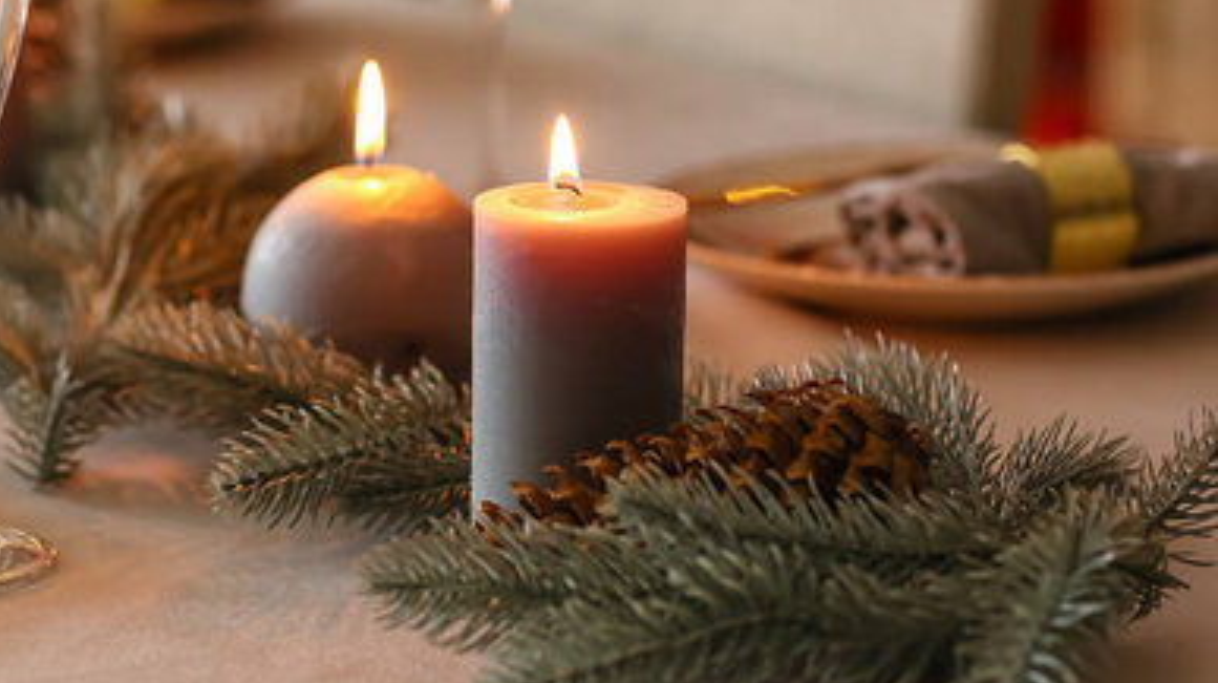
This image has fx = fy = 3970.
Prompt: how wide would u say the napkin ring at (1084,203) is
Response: 2.5 cm

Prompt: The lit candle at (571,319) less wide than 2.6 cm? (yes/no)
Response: no

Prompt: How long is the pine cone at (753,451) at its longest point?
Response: 10.3 cm

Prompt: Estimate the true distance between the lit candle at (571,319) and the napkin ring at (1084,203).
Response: 29.0 cm

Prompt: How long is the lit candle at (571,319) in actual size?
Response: 9.2 cm

